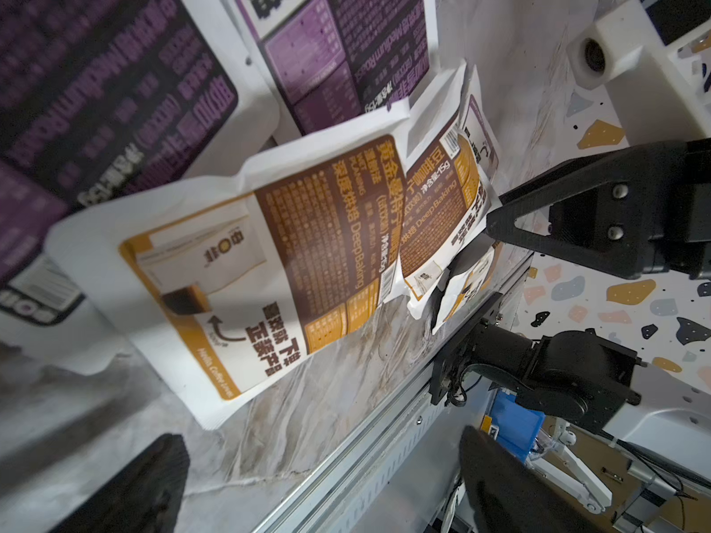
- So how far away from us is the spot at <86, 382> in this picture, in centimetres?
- approx. 8.1 centimetres
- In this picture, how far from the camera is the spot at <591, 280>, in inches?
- approx. 23.1 inches
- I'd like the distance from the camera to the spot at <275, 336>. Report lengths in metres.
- approx. 0.108 metres
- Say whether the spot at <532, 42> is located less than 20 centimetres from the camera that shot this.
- no
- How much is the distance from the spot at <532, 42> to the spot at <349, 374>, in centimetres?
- approx. 31.5 centimetres
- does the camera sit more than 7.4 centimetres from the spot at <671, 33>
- yes
